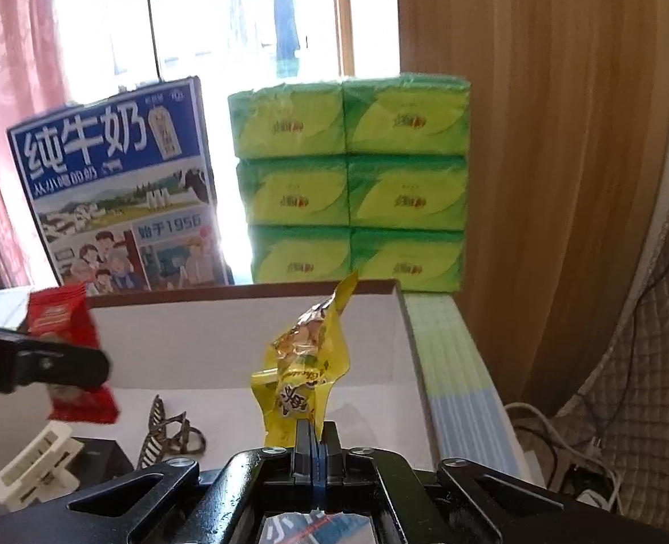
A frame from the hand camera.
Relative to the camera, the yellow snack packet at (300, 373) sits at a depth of 129 millimetres.
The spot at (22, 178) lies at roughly 380 millimetres from the camera.
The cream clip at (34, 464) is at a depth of 225 millimetres.
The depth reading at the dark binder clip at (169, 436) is 342 millimetres.
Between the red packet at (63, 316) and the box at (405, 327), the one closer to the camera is the red packet.
